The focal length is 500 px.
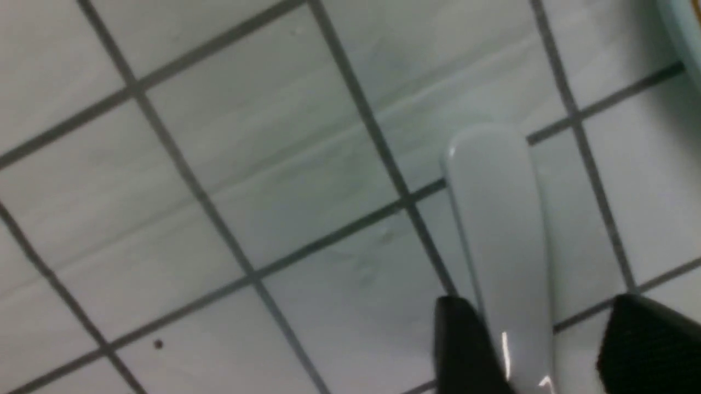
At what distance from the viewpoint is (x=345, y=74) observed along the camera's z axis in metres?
0.103

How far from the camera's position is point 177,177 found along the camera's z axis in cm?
10.7

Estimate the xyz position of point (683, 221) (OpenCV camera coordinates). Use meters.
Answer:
(0.075, 0.004, 0.116)

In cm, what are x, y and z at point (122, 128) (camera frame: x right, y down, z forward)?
(-4.9, -1.6, 10.3)

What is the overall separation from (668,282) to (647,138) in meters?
0.037

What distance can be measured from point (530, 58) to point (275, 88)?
5.3cm

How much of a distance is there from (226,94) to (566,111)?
0.072 meters

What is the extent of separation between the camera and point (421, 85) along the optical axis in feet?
0.342

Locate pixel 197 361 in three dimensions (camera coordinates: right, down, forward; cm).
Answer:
(-3.9, 3.7, 12.0)

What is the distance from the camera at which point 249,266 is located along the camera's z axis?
0.114 m

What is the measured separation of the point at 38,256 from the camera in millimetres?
110

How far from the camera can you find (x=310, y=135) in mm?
106

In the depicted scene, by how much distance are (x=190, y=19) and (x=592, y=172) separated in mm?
91

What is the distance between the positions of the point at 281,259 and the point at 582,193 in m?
0.070

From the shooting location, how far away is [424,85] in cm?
10.4

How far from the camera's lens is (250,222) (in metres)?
0.111

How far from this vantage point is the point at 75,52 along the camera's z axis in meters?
0.099
